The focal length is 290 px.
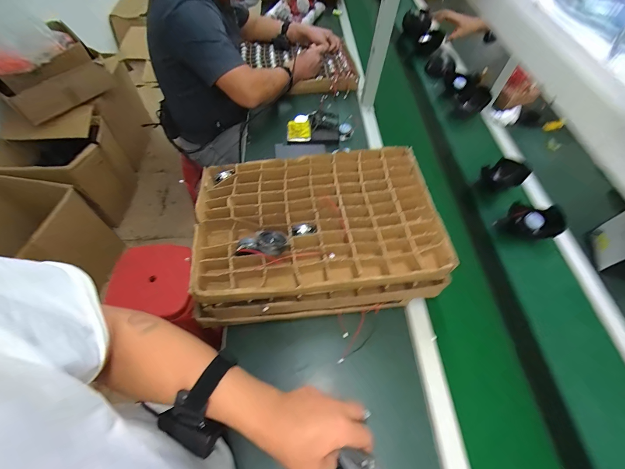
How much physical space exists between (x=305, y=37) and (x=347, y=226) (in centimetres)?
84.5

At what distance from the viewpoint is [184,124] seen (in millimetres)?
993

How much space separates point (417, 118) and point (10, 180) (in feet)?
4.693

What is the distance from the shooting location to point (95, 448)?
7.94 inches

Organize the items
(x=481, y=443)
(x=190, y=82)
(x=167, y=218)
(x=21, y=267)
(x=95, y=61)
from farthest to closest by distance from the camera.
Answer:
(x=167, y=218), (x=95, y=61), (x=190, y=82), (x=481, y=443), (x=21, y=267)

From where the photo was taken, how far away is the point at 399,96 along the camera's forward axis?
3.708 feet

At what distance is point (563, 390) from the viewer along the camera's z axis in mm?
804

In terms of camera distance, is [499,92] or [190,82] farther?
[499,92]

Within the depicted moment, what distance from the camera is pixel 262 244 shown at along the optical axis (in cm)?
50.2

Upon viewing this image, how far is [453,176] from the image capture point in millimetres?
1037

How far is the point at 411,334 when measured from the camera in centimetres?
60.1

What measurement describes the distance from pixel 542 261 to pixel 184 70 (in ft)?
3.823

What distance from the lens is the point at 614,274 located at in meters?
0.781

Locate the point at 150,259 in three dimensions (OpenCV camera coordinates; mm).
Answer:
(-519, 81, 934)

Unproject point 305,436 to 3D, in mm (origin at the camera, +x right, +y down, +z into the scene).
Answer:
(-8, 219, 315)

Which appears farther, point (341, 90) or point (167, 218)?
point (167, 218)

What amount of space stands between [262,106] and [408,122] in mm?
584

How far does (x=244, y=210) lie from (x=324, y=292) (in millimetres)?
220

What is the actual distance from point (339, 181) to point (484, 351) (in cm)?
48.0

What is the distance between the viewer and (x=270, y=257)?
507 millimetres

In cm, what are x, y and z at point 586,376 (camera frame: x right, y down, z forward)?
(72.8, 37.6, 77.4)

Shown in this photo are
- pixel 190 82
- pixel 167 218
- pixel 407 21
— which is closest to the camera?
pixel 190 82

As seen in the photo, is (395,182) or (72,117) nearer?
(395,182)
